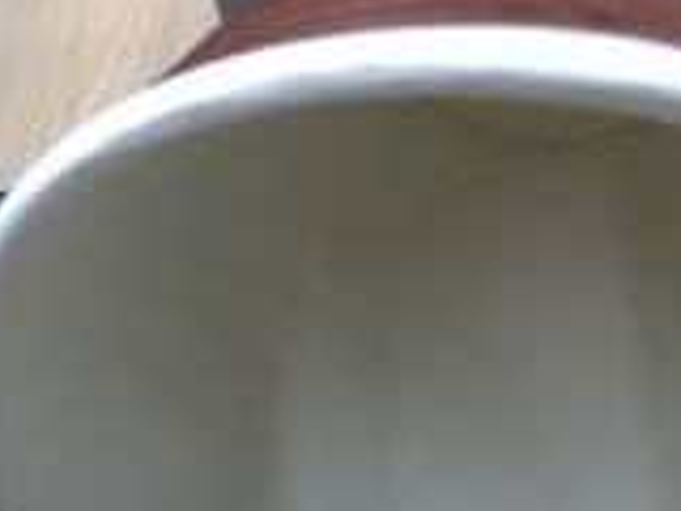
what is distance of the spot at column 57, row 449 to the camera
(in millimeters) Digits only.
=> 74
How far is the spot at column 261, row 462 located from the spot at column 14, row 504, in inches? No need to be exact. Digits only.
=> 1
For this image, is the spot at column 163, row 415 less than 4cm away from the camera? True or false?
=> False.
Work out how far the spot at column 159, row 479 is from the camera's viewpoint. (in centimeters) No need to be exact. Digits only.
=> 8
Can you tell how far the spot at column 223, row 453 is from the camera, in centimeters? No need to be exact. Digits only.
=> 9
